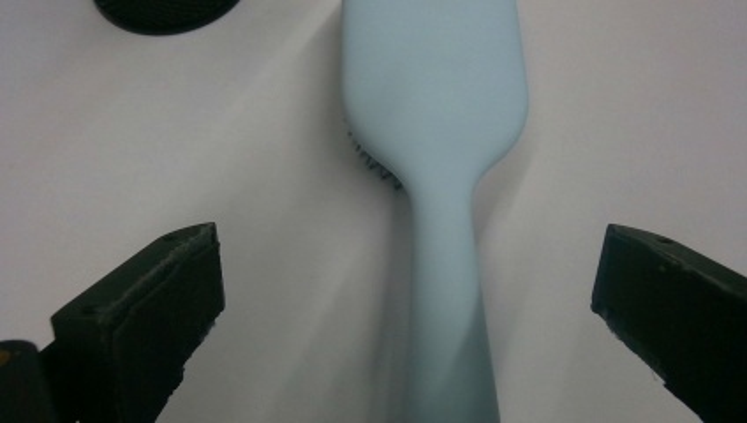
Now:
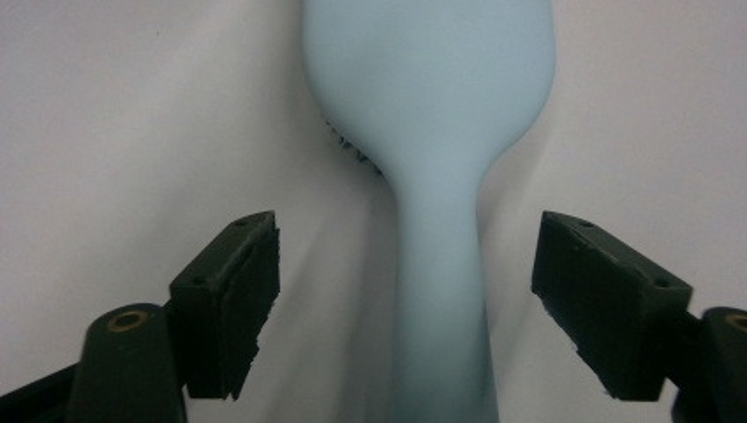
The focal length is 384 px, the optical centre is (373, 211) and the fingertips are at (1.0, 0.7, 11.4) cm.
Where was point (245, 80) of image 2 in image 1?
[292, 115]
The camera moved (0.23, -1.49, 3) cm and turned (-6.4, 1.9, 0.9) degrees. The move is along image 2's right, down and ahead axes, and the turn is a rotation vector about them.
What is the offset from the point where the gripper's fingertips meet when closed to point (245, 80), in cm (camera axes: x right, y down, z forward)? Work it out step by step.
Same point in image 1: (292, 115)
Lens distortion: small
Without the rotation = (292, 115) rotated by (6.4, -1.9, -0.9) degrees = (274, 68)
Parallax in x = 274 − 245 = 29 px
Pixels from centre = 274 − 373 = -99 px
Depth = (focal length × move right − pixels from centre × move ahead) ÷ parallax = (384 × 0.23 − (-99) × 3) ÷ 29 = (88.32 − (-297)) ÷ 29 = 385.32 ÷ 29 = 13.3 cm
Right of the camera = (x − centre x) × depth ÷ focal length = (245 − 373) × 13.3 ÷ 384 = -4.4 cm
Down from the camera = (y − centre y) × depth ÷ focal length = (80 − 211) × 13.3 ÷ 384 = -4.5 cm
Offset = (right, down, depth) − fingertips = (-4.4, -4.5, 13.3) − (1.0, 0.7, 11.4) = (-5.4, -5.2, 1.9) cm
Between the fingers? no
